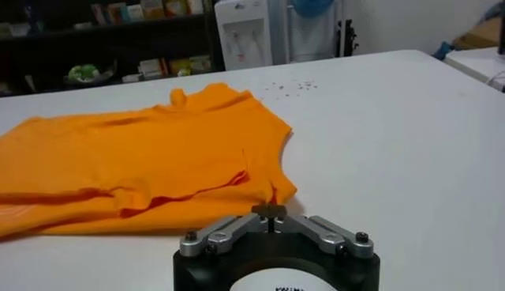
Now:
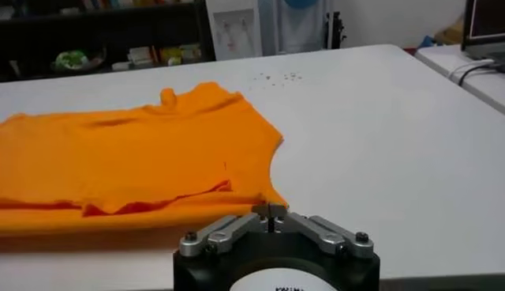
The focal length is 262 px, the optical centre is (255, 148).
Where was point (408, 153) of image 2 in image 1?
[454, 174]
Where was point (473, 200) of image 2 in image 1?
out of view
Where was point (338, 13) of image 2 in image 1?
[350, 21]
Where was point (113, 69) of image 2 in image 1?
[123, 81]
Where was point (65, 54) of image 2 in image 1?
[78, 67]
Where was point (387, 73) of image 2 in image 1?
[415, 80]
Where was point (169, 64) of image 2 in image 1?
[178, 75]
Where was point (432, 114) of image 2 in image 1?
[476, 126]
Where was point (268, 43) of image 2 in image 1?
[278, 52]
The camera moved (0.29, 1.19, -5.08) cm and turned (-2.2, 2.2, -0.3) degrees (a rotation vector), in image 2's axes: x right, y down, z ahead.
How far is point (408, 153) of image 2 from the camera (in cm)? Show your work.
Same point in image 1: (454, 174)
Lens distortion: small
With the camera's turn undone = (454, 174) rotated by (2.2, -2.2, 0.3) degrees = (438, 164)
Parallax in x = 438 - 408 = 30 px
Pixels from centre = 438 - 255 = 183 px
Depth = (focal length · move right - pixels from centre · move ahead) / parallax = (262 · 0.29 - 183 · (-5.08)) / 30 = (75.98 - (-929.64)) / 30 = 1005.62 / 30 = 33.5 cm
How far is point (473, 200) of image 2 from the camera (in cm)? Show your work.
Same point in image 1: out of view, so can't triangulate
Depth by eye ≈ 26.0 cm
